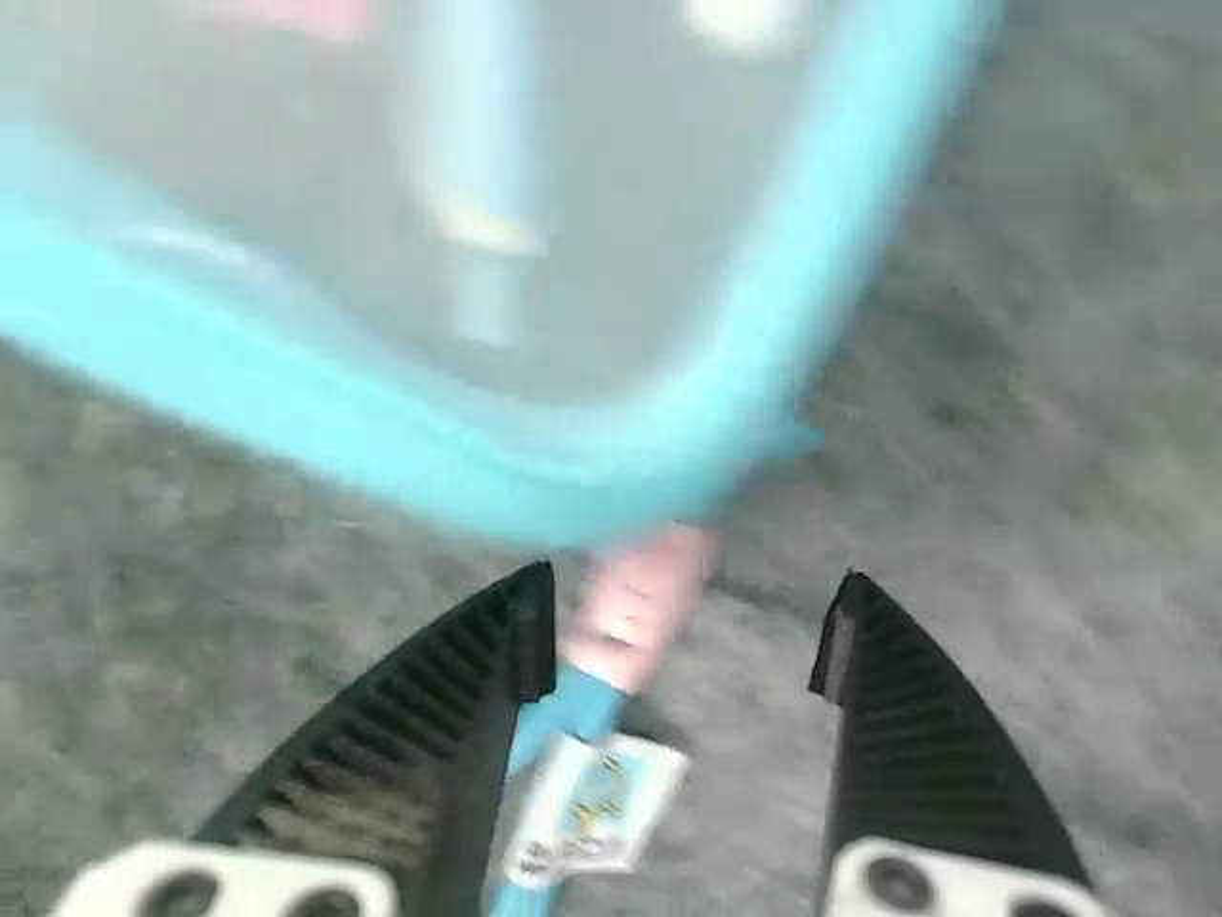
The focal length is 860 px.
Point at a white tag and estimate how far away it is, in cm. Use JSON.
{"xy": [600, 797], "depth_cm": 16.8}
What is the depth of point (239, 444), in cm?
15.1
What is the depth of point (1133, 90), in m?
0.128
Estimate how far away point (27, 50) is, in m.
0.141
